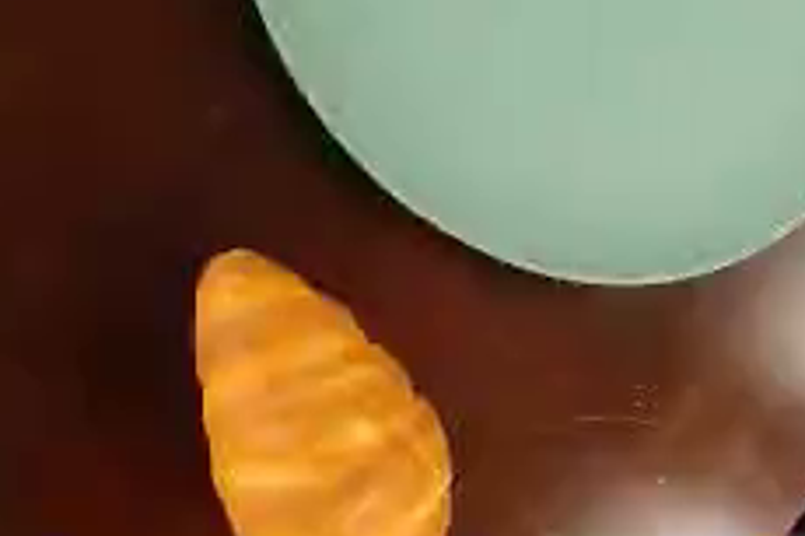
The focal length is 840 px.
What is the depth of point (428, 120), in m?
0.269
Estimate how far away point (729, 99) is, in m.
0.299
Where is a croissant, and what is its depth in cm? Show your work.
Location: (327, 453)
Edges: (227, 506), (442, 434)
Size in pixels = sqrt((442 - 227)^2 + (506 - 434)^2) = 227 px
Real size ≈ 6.4 cm
Depth = focal length * real size / size in pixels = 840 * 6.4 / 227 = 23.7 cm
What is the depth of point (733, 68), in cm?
29.9
